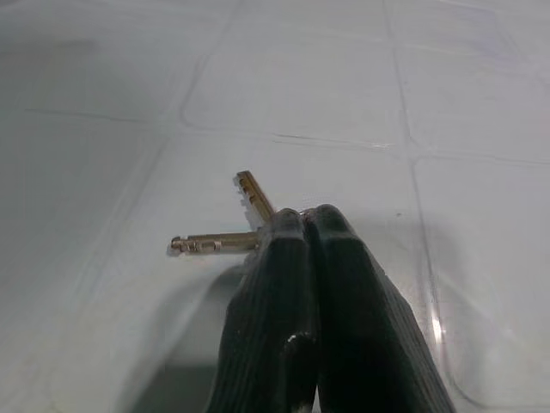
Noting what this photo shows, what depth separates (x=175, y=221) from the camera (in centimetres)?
11.3

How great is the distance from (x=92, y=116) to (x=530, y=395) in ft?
0.57

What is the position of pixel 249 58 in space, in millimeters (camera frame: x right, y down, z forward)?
(-13, -78, 187)

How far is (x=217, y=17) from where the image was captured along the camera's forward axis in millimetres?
210

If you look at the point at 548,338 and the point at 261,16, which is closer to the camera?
the point at 548,338

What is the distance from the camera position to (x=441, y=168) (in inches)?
6.03

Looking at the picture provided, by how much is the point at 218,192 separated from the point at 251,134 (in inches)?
1.38

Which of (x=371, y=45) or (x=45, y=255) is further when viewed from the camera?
(x=371, y=45)

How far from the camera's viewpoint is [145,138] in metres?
0.14

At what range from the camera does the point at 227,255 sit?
0.11m

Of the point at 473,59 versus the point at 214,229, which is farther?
the point at 473,59

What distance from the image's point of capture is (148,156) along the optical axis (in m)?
0.13

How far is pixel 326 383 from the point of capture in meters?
0.06

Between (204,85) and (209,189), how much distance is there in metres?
0.07

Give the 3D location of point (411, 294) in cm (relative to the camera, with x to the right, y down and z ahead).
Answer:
(4.3, 2.9, 11.0)

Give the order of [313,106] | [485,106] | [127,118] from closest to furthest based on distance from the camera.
[127,118], [313,106], [485,106]

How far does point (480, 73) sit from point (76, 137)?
236 millimetres

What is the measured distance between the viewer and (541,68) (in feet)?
0.81

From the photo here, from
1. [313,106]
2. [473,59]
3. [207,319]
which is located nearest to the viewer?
[207,319]

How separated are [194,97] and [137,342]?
0.11 meters

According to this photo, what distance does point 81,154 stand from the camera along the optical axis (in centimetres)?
12.6

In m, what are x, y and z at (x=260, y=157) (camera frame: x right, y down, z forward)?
(-0.005, -0.018, 0.138)

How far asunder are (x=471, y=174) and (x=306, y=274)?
12.2 cm
